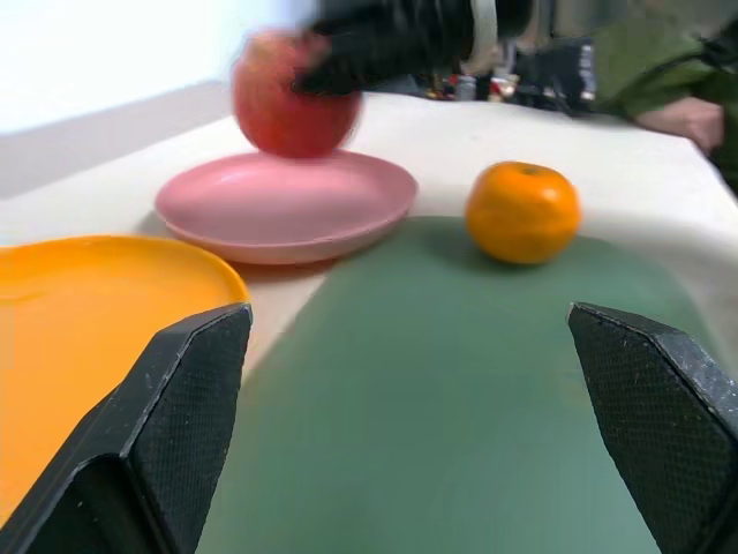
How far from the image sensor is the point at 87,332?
0.23 m

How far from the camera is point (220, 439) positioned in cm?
8.2

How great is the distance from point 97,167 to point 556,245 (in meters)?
0.45

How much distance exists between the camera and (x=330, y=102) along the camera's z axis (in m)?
0.26

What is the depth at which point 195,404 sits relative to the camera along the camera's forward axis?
2.83 inches

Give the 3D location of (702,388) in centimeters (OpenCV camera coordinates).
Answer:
(4.7, 1.5, 6.3)

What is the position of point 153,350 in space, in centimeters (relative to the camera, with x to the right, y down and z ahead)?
(-3.5, 1.1, 7.3)

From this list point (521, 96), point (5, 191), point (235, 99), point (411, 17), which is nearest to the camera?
point (411, 17)

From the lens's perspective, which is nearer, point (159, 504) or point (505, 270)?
point (159, 504)

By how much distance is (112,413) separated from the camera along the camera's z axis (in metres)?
0.06

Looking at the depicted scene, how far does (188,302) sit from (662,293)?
0.28 metres

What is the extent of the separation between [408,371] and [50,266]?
23.1 centimetres

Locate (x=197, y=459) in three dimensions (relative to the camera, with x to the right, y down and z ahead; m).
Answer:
(-0.027, 0.029, 0.071)

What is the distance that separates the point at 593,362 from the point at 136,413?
0.08 m

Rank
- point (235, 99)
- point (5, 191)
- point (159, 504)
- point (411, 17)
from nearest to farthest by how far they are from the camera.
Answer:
point (159, 504) → point (411, 17) → point (235, 99) → point (5, 191)

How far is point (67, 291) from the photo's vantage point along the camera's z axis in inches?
10.42

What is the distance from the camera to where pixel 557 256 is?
12.00 inches

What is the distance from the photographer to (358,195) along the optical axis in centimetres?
38.2

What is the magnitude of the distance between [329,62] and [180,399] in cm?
20.6

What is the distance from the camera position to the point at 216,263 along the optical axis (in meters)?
0.26

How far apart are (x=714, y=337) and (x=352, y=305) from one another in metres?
0.20
